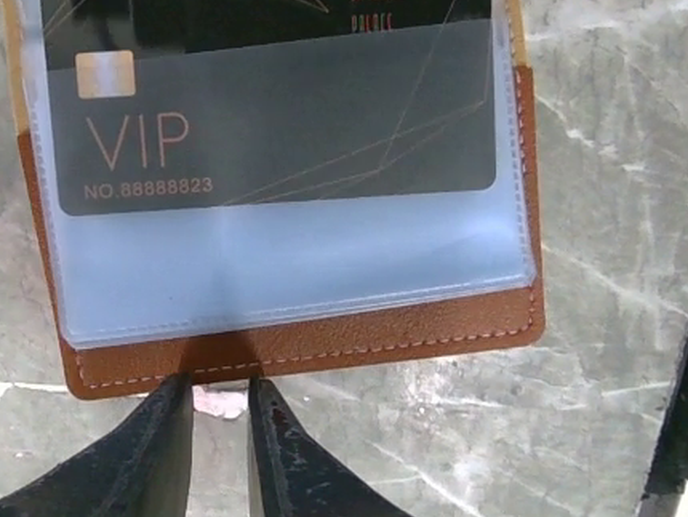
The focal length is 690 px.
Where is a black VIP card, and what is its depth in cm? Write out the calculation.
Position in the image: (280, 82)
Edge pixels: (48, 71), (490, 44)
Size in pixels = √((490 - 48)² + (71 - 44)²) = 443 px
Real size ≈ 8.1 cm
Depth = focal length × real size / size in pixels = 690 × 8.1 / 443 = 12.6 cm
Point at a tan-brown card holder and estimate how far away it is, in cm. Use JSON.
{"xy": [482, 322], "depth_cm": 13.6}
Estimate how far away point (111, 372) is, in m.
0.146
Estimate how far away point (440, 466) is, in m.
0.180
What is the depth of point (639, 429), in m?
0.179
